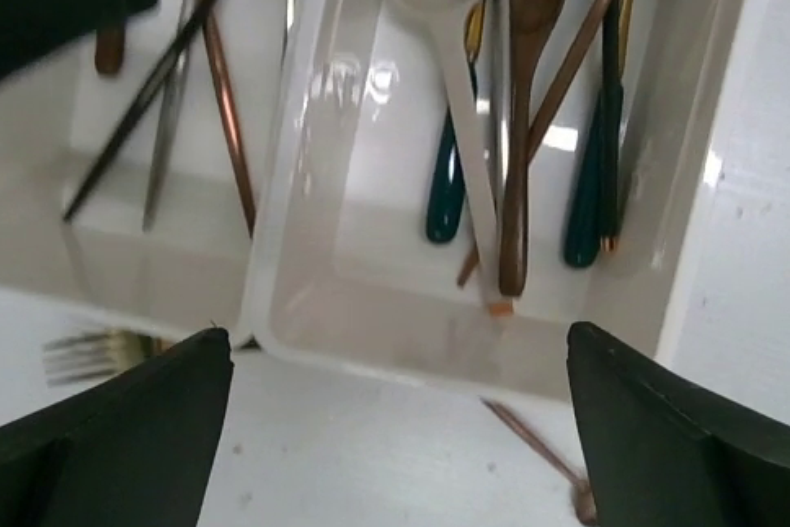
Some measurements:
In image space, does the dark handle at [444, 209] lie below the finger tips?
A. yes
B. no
B.

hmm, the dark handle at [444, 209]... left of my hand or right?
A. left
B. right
B.

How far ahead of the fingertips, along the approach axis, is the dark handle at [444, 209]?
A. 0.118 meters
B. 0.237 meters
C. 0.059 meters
A.

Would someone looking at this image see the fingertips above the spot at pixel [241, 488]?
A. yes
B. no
A.

